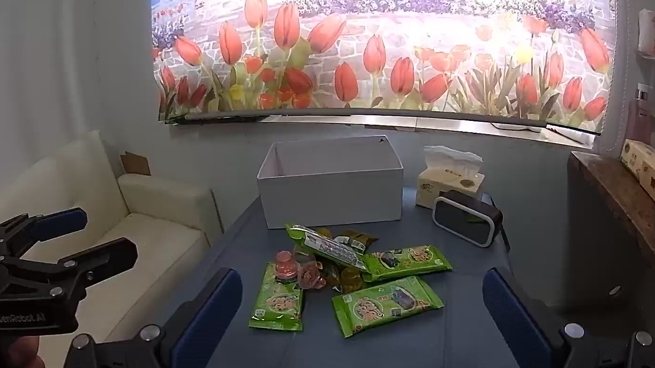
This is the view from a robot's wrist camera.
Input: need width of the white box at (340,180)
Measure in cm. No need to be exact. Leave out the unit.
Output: 28
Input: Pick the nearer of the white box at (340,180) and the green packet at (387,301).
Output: green packet
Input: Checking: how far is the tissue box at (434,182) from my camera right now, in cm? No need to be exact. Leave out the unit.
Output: 61
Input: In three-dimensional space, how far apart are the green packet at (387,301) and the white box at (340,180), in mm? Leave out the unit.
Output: 246
